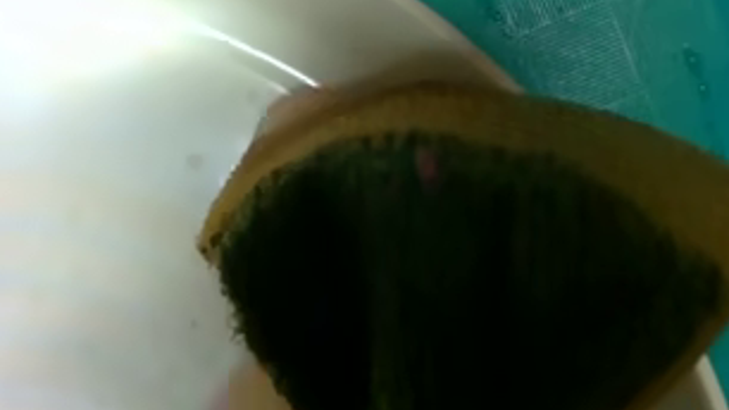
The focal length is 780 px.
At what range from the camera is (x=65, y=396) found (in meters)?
0.105

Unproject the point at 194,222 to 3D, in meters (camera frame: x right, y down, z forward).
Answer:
(-0.021, 0.002, 0.100)

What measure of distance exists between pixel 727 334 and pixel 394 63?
0.188 feet

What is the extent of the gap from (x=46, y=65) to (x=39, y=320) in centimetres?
3.2

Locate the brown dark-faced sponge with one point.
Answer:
[494,275]

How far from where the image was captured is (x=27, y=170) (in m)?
0.102

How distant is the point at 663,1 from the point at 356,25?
4.1cm

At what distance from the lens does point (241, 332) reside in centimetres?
10.1

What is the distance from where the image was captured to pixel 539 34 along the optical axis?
0.098m

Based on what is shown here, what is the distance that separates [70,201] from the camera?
4.01 inches

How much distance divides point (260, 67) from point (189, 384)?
0.042 m

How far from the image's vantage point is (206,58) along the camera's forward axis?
95mm

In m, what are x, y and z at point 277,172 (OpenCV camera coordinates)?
(-0.010, -0.004, 0.091)

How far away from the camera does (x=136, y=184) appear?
10.0cm

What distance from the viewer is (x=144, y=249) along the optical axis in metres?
0.102
